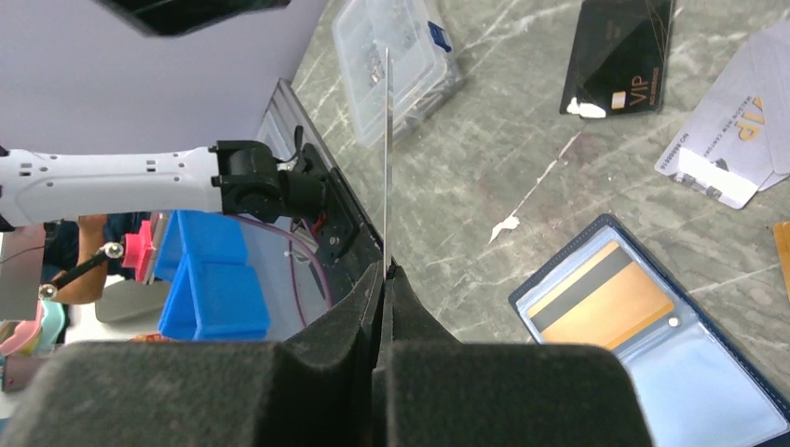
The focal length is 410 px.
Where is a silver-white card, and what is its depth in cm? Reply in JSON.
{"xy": [736, 149], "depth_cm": 23.3}
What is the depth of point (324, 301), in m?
0.548
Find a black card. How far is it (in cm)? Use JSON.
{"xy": [619, 56], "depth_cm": 28.7}
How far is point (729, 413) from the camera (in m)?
0.209
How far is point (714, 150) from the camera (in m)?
0.241
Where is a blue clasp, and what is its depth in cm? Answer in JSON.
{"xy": [438, 37], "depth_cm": 38.1}
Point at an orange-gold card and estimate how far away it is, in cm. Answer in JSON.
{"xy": [601, 303], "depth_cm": 27.1}
